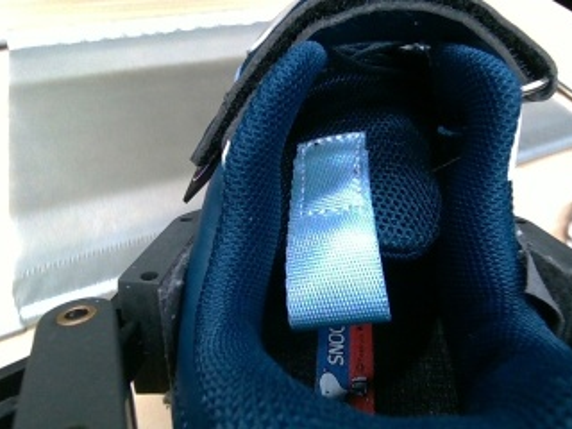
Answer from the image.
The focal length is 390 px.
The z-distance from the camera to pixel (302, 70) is 0.071 metres.
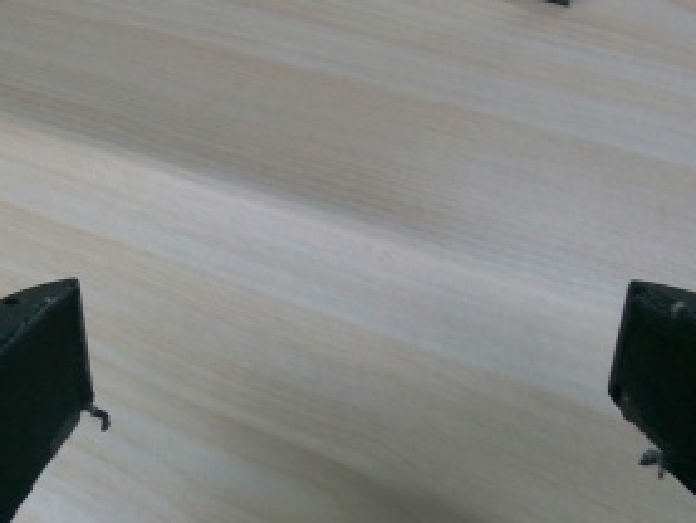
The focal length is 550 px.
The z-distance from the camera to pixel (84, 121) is 0.180 metres.
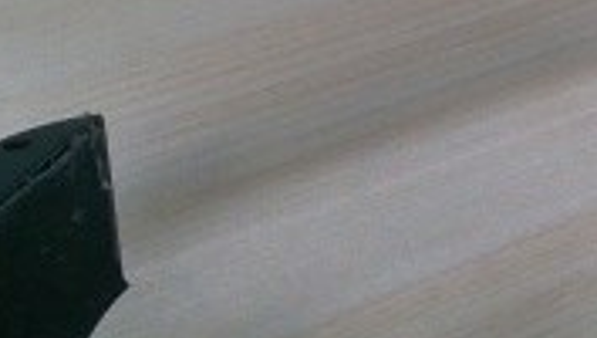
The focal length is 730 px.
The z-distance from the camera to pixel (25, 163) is 0.080 metres.
